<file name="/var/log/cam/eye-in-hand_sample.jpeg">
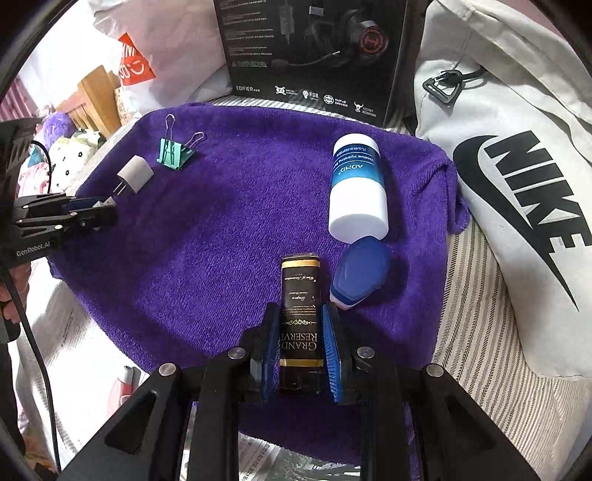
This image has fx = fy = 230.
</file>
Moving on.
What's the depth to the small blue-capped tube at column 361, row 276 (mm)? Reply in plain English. The camera is separated from the small blue-capped tube at column 361, row 276 by 100 mm.
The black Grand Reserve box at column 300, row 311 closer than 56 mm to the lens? no
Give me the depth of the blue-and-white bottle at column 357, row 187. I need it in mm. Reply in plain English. Judging by eye, the blue-and-white bottle at column 357, row 187 is 121 mm from the camera.
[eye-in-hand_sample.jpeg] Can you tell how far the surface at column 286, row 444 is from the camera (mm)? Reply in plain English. The camera is separated from the surface at column 286, row 444 by 88 mm.
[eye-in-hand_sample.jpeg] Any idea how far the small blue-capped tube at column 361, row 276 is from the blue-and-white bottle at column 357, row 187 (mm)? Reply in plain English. Between the small blue-capped tube at column 361, row 276 and the blue-and-white bottle at column 357, row 187, the distance is 52 mm.
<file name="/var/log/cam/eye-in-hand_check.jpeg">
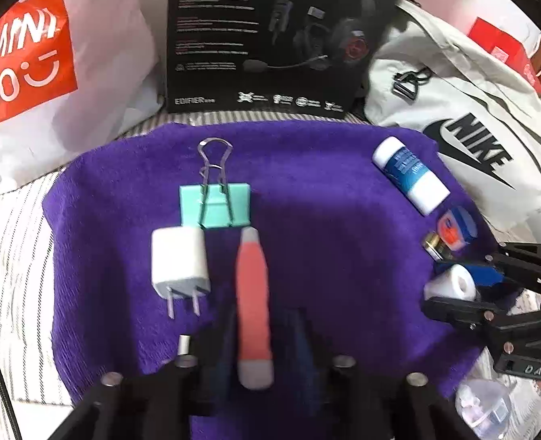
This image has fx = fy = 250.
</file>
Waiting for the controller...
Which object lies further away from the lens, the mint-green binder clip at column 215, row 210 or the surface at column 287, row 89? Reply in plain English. When the mint-green binder clip at column 215, row 210 and the surface at column 287, row 89 are compared by camera distance, the farther is the surface at column 287, row 89.
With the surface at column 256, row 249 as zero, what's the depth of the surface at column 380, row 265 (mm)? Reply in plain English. The front-to-back separation from the surface at column 256, row 249 back to the surface at column 380, row 265 is 24 mm.
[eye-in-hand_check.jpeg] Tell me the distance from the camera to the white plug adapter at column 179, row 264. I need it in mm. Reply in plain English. The distance from the camera to the white plug adapter at column 179, row 264 is 106 mm.
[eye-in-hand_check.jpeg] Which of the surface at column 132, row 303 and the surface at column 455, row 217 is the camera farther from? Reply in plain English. Of the surface at column 132, row 303 and the surface at column 455, row 217, the one sitting further away is the surface at column 455, row 217.
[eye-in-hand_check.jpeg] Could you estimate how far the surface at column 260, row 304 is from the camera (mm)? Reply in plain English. The depth of the surface at column 260, row 304 is 115 mm.
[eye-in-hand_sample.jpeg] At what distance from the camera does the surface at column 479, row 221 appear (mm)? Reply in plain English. Along the camera's viewing axis, the surface at column 479, row 221 is 136 mm out.
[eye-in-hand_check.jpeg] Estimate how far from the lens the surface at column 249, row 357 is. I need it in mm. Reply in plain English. In camera coordinates, the surface at column 249, row 357 has a depth of 100 mm.
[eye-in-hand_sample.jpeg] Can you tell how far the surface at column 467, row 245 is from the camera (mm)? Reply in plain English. The surface at column 467, row 245 appears at a camera distance of 144 mm.
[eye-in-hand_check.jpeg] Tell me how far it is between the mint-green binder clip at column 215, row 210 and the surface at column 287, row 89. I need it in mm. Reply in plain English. In the real scene, the mint-green binder clip at column 215, row 210 and the surface at column 287, row 89 are separated by 168 mm, point to point.
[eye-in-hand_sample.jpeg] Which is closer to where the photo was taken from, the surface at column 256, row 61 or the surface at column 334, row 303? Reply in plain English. Of the surface at column 256, row 61 and the surface at column 334, row 303, nearest the camera position is the surface at column 334, row 303.
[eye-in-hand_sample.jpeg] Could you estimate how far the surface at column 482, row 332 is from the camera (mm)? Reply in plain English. Seen from the camera, the surface at column 482, row 332 lies at a depth of 115 mm.
